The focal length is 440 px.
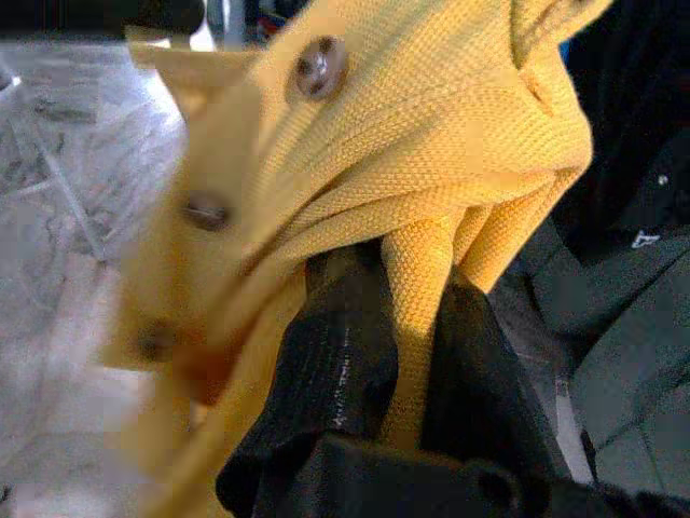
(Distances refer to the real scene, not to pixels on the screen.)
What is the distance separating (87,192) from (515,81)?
1.178 m

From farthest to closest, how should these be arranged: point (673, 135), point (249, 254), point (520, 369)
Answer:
1. point (673, 135)
2. point (249, 254)
3. point (520, 369)

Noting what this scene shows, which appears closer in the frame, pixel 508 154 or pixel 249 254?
pixel 508 154

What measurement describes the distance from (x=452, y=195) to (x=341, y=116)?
24 millimetres

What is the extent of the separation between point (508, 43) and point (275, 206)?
1.97 inches

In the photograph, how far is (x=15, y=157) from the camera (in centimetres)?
108.8

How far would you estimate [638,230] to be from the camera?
0.470m

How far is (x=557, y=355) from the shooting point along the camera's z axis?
93.9 centimetres

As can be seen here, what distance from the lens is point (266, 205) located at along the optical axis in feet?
0.297

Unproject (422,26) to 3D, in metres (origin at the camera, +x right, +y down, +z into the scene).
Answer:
(0.012, -0.036, 0.070)

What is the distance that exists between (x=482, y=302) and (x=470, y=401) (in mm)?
18

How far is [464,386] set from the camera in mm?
62

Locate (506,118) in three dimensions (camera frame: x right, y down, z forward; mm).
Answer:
(25, -21, 68)

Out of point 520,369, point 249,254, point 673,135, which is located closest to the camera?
point 520,369

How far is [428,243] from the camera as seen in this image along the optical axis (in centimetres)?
7.3

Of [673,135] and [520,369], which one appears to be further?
[673,135]

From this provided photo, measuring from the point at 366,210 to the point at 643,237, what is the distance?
0.514 meters

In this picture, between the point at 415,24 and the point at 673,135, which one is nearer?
the point at 415,24

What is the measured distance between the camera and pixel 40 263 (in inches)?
35.30

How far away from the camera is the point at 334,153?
3.07 inches

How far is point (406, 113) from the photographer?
0.070 meters

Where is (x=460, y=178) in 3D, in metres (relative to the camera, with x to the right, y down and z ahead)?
(0.019, -0.012, 0.072)
